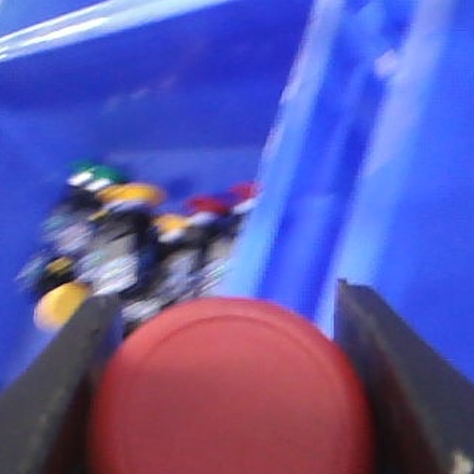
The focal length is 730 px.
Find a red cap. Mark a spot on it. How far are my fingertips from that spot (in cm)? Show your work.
Where the fingertips would meet: pixel (232, 346), depth: about 11.7 cm
Red cap: pixel (229, 414), depth: about 8.9 cm
Ahead = object depth - fingertip depth = 8.9 - 11.7 = -2.8 cm
Right of the fingertips: about -0.1 cm
Down from the fingertips: about 0.1 cm
Straight-line distance = sqrt(ahead^2 + right^2 + down^2) = sqrt((-2.8)^2 + (-0.1)^2 + 0.1^2) = 2.8 cm
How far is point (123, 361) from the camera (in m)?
0.092
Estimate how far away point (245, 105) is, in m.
0.483
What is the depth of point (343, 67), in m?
0.303
